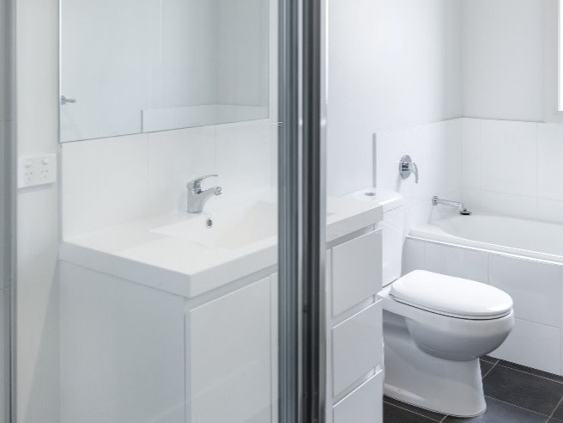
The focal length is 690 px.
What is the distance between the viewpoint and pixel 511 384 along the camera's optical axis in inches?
113

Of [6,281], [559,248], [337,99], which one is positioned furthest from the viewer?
[559,248]

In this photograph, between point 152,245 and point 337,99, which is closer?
point 152,245

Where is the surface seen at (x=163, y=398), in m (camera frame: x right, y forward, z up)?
(-0.20, 1.20, -0.32)

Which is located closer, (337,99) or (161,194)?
(161,194)

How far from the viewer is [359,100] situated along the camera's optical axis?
2.90m

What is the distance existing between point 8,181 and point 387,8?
2281 mm

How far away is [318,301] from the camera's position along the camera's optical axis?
4.01ft

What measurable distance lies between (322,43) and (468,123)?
2.78 meters

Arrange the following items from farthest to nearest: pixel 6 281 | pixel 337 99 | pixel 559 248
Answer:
pixel 559 248, pixel 337 99, pixel 6 281

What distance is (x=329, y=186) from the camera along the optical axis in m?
2.72

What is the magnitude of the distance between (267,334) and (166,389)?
193 mm

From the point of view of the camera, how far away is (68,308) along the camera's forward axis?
47.2 inches

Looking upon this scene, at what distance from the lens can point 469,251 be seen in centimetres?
313

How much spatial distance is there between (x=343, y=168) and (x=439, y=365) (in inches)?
33.6

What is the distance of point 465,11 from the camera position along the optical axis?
12.1ft

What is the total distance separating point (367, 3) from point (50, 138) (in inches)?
79.6

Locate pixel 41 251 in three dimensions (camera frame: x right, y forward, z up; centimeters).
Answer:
(-40, 117, -7)

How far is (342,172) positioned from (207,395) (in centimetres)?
173

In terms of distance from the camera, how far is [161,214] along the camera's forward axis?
1200 mm

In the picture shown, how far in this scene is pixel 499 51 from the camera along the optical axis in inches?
142

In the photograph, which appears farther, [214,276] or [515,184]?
[515,184]

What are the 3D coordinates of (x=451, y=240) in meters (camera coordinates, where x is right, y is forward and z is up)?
(0.78, 3.22, -0.13)
